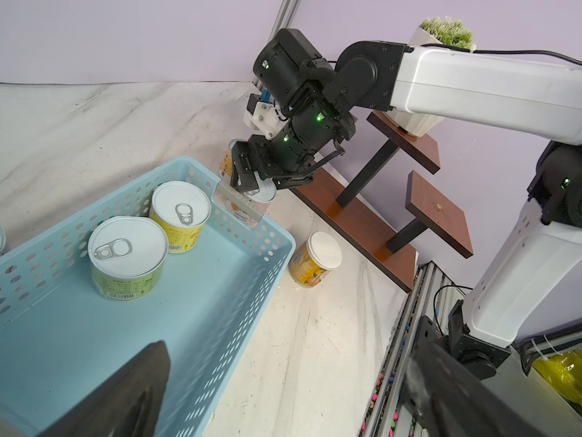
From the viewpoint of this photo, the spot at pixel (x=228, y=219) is 404 millimetres away.
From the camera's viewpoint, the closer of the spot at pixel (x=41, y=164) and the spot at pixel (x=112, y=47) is the spot at pixel (x=41, y=164).
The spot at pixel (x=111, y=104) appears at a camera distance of 474 millimetres.
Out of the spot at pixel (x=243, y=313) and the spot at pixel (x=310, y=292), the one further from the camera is the spot at pixel (x=310, y=292).
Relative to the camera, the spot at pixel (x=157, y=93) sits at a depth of 556 millimetres.
